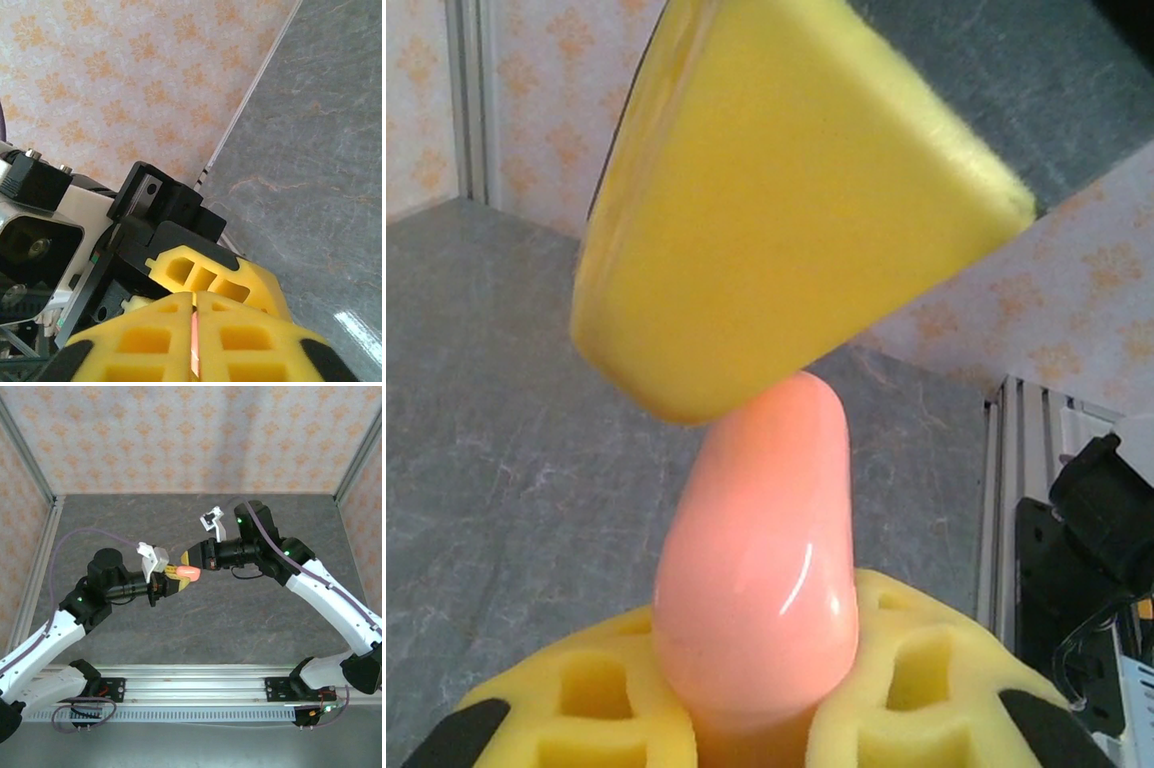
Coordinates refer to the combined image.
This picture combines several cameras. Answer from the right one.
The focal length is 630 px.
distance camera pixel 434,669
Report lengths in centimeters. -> about 34.7 centimeters
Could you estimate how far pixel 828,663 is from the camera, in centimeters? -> about 6.2 centimeters
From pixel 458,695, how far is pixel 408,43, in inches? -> about 26.5 inches
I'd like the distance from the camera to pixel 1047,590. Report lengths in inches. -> about 18.5 inches
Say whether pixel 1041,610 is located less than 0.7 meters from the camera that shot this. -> yep
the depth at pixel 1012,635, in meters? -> about 0.460 meters
